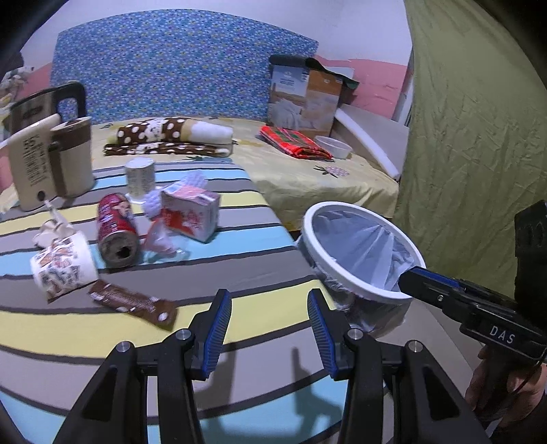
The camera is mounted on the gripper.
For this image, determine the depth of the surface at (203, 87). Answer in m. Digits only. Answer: 1.082
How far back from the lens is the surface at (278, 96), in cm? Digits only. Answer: 120.0
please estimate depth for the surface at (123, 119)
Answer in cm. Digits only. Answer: 94.8
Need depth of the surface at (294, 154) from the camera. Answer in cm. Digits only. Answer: 85.1
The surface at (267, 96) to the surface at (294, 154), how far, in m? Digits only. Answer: 0.854
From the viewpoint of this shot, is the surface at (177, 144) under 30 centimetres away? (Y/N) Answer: N.
